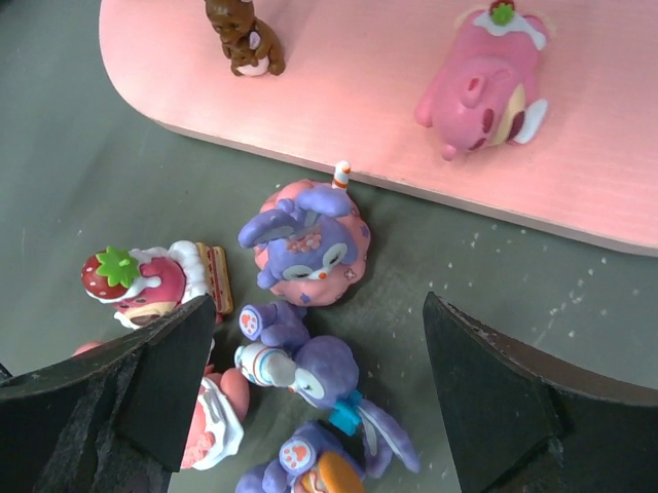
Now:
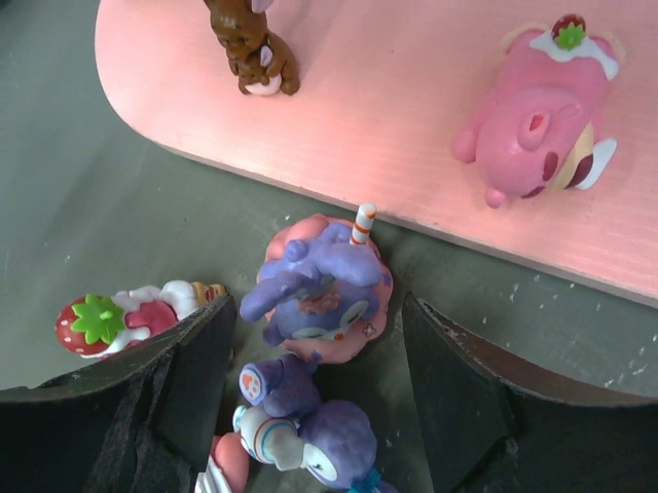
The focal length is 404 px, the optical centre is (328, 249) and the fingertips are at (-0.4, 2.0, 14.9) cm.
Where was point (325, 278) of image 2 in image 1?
[308, 220]
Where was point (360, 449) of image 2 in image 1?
[343, 371]
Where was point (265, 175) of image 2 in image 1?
[257, 145]
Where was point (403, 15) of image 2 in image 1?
[373, 2]
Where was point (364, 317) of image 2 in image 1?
[345, 263]
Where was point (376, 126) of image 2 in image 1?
[352, 99]
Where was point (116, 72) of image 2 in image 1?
[121, 61]
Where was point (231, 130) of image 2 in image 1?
[226, 108]
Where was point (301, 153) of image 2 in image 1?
[288, 125]
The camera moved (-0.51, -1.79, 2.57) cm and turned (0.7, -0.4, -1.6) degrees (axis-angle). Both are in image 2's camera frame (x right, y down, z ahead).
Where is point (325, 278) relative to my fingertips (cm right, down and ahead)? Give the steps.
Match in image 1: (308, 220)
Lens distortion: small
With the camera's turn undone = (308, 220) rotated by (-0.7, 0.4, 1.6) degrees = (312, 224)
Shift in y = 224 − 278 = -54 px
Pixels from centre = 224 − 249 = -25 px
Depth = (focal length × move down − pixels from centre × move ahead) / shift = (404 × (-1.79) − (-25) × 2.57) / (-54) = (-723.16 − (-64.25)) / (-54) = -658.91 / (-54) = 12.2 cm
Right of the camera = (x − centre x) × depth / focal length = (325 − 328) × 12.2 / 404 = -0.1 cm
Down from the camera = (y − centre y) × depth / focal length = (278 − 249) × 12.2 / 404 = 0.9 cm
From the fingertips = (right, down, depth) − fingertips = (-0.1, 0.9, 12.2) − (-0.4, 2.0, 14.9) = (0.3, -1.1, -2.7) cm
Between the fingers? no
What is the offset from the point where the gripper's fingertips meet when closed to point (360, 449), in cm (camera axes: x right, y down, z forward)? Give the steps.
Match in image 1: (343, 371)
Lens distortion: small
With the camera's turn undone = (343, 371) rotated by (-0.7, 0.4, 1.6) degrees = (342, 377)
Shift in y = 377 − 449 = -72 px
Pixels from centre = 377 − 249 = 128 px
Depth = (focal length × move down − pixels from centre × move ahead) / shift = (404 × (-1.79) − 128 × 2.57) / (-72) = (-723.16 − 328.96) / (-72) = -1052.12 / (-72) = 14.6 cm
Right of the camera = (x − centre x) × depth / focal length = (360 − 328) × 14.6 / 404 = 1.2 cm
Down from the camera = (y − centre y) × depth / focal length = (449 − 249) × 14.6 / 404 = 7.2 cm
From the fingertips = (right, down, depth) − fingertips = (1.2, 7.2, 14.6) − (-0.4, 2.0, 14.9) = (1.6, 5.2, -0.3) cm
Between the fingers? no
